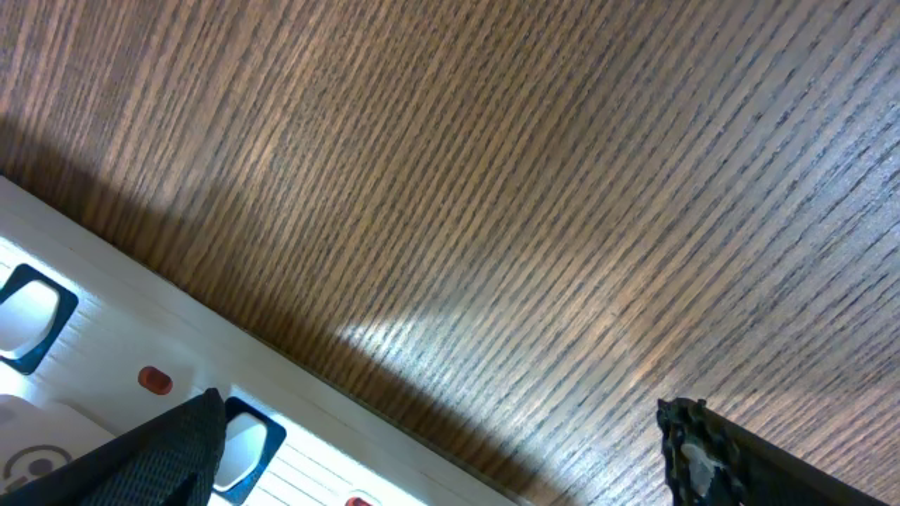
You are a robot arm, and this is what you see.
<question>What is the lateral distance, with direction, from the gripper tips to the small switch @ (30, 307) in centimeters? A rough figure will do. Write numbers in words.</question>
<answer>Left: nine centimetres</answer>
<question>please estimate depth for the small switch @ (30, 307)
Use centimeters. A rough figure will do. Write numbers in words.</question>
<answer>Ten centimetres</answer>
